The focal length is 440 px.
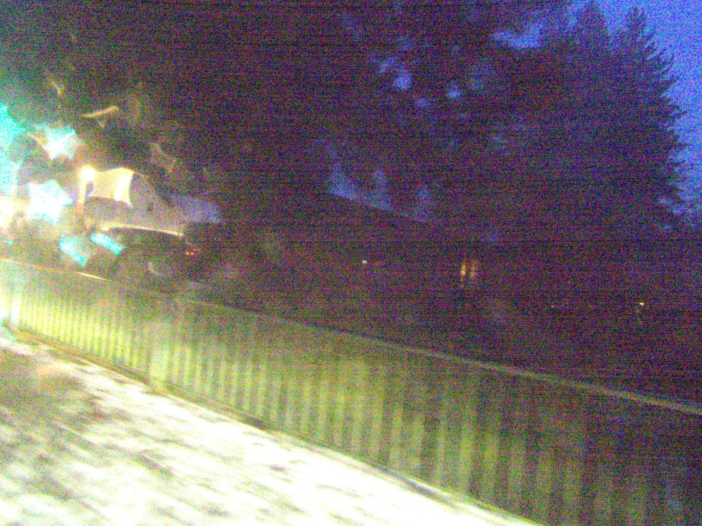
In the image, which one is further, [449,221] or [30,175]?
[30,175]

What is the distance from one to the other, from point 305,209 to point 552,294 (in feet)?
16.8

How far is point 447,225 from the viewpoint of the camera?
616cm

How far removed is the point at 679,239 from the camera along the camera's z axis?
19.8m

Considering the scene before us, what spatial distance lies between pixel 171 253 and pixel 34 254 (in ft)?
10.7

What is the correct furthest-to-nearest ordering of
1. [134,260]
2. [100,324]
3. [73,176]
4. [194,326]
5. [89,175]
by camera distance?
[134,260], [194,326], [100,324], [89,175], [73,176]

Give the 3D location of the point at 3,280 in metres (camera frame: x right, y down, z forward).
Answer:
(-4.87, 0.24, 6.11)

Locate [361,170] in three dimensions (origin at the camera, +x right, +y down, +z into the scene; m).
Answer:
(0.16, -1.35, 6.76)

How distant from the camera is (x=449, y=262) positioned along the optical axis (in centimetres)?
1009

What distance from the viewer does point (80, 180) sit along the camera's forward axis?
5.66 metres

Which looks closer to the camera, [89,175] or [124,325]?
[89,175]

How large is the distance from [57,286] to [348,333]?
12.9 feet

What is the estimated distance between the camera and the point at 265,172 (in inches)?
366

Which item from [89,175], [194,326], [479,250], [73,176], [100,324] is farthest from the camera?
[479,250]

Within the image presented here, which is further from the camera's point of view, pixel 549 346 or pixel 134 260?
pixel 134 260

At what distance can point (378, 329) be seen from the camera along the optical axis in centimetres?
719

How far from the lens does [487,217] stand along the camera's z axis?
620 cm

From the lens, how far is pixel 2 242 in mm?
7645

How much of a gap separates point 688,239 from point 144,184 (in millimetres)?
44202

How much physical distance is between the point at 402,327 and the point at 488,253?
21.7 feet

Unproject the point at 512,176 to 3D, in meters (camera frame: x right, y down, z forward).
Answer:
(1.74, -0.90, 4.80)

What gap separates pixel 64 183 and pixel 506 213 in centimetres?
643

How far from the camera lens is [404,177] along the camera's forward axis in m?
6.89
